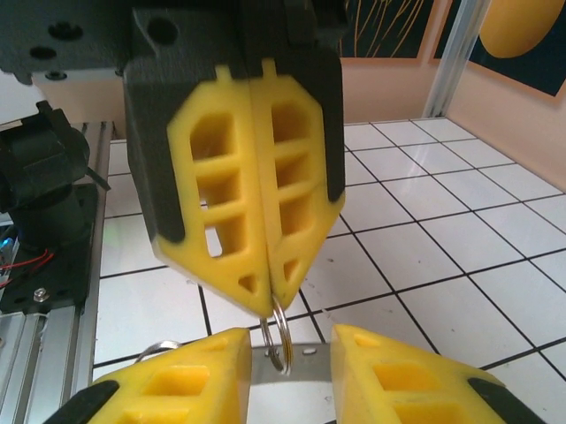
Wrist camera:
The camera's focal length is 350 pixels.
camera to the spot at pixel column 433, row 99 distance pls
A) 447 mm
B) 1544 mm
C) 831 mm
C) 831 mm
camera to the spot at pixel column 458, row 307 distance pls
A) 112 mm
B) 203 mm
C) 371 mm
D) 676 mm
C) 371 mm
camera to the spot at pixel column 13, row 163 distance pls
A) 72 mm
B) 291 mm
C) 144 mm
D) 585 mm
B) 291 mm
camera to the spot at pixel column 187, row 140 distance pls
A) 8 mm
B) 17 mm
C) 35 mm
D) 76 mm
D) 76 mm
